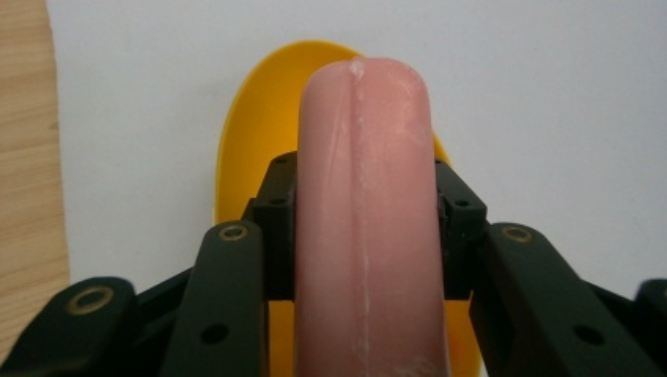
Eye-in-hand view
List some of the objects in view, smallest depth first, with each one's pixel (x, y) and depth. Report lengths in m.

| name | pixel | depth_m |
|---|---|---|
| yellow oval dish | [261, 123] | 0.118 |
| white paper sheet | [554, 113] | 0.181 |

